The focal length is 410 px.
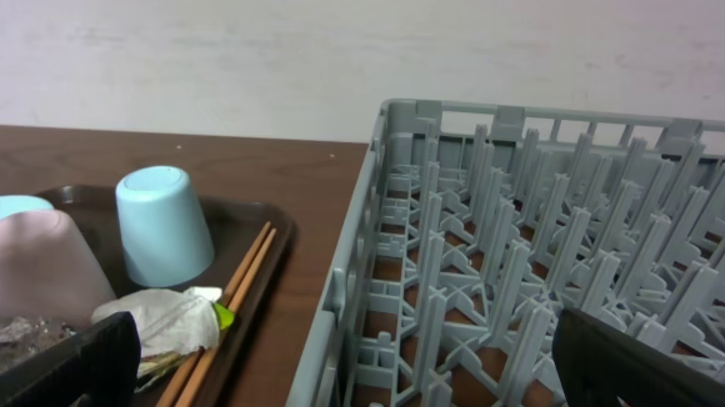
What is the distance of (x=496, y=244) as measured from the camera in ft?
1.122

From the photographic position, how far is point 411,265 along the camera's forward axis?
0.362 meters

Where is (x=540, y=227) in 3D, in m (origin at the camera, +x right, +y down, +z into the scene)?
(0.167, 0.023, 0.386)

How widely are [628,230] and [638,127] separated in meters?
0.157

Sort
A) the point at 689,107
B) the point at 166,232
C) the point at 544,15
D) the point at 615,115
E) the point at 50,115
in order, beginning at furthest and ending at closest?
the point at 50,115 > the point at 689,107 > the point at 544,15 > the point at 615,115 > the point at 166,232

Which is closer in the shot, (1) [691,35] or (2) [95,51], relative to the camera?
(1) [691,35]

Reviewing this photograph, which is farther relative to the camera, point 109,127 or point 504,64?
point 109,127

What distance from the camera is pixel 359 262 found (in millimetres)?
272

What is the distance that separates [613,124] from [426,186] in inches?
9.76

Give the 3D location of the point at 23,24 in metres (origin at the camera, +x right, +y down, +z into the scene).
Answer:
(-0.479, -0.253, 0.545)

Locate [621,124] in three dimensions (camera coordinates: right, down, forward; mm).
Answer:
(287, -88, 456)

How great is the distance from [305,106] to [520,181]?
0.310m

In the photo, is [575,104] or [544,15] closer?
[544,15]

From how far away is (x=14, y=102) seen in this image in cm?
60.5

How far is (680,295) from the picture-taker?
0.854 ft

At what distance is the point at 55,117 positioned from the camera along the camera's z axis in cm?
61.5

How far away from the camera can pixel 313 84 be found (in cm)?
56.9

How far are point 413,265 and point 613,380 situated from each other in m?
0.287

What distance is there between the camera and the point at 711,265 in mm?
311

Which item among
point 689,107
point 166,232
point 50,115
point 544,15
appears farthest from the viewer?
point 50,115

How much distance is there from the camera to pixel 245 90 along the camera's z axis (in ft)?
1.896

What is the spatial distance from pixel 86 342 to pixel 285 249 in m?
0.316

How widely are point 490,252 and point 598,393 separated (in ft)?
0.894
